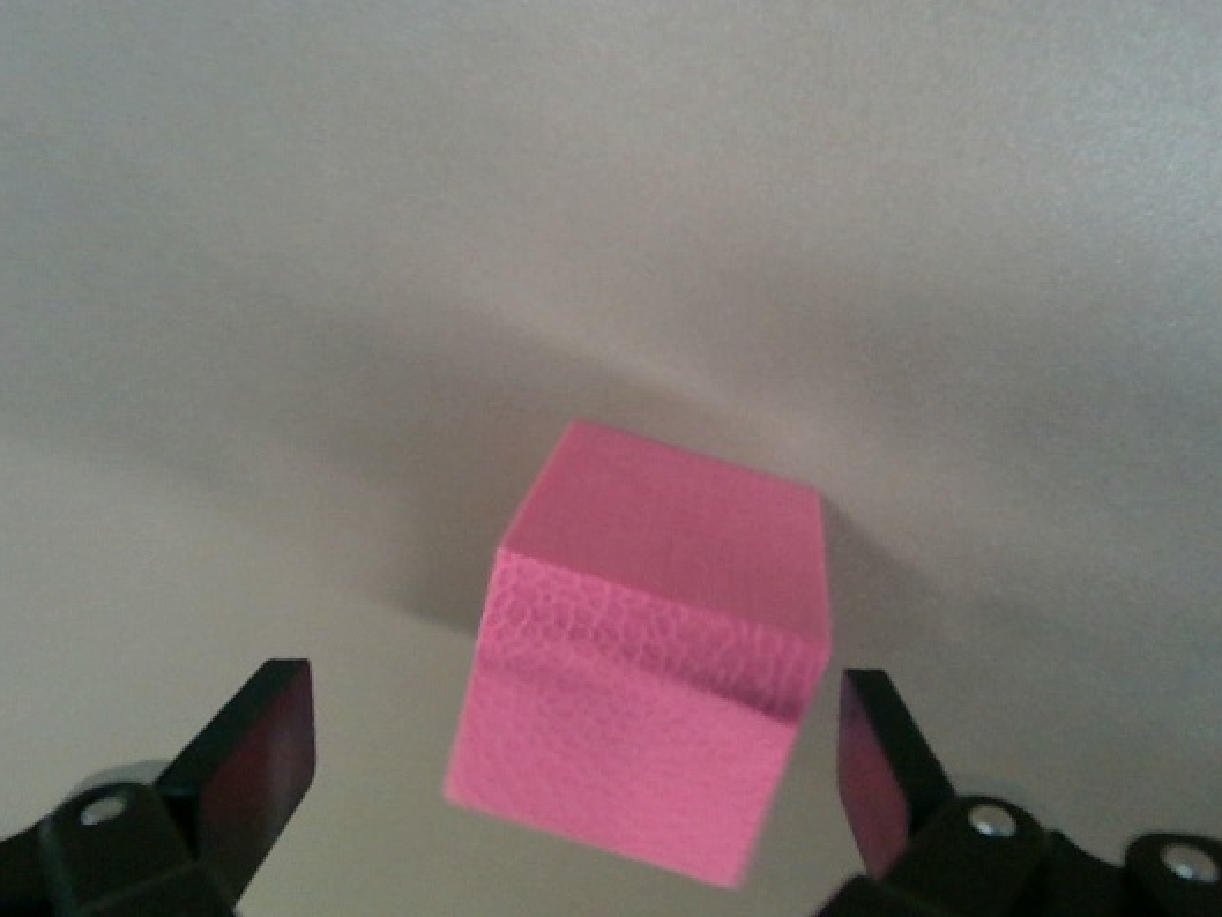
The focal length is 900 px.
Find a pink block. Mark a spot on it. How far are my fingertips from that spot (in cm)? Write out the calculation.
Where the fingertips would meet: at (577, 711), depth: about 16.4 cm
Pink block: at (654, 645), depth: about 15.8 cm
Forward = object depth - fingertip depth = 15.8 - 16.4 = -0.6 cm
Right of the fingertips: about 1.4 cm
Down from the fingertips: about -1.4 cm
Distance = sqrt(forward^2 + right^2 + down^2) = sqrt((-0.6)^2 + 1.4^2 + (-1.4)^2) = 2.1 cm
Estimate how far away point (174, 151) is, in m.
0.202
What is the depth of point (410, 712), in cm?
24.6
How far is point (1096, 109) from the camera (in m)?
0.172
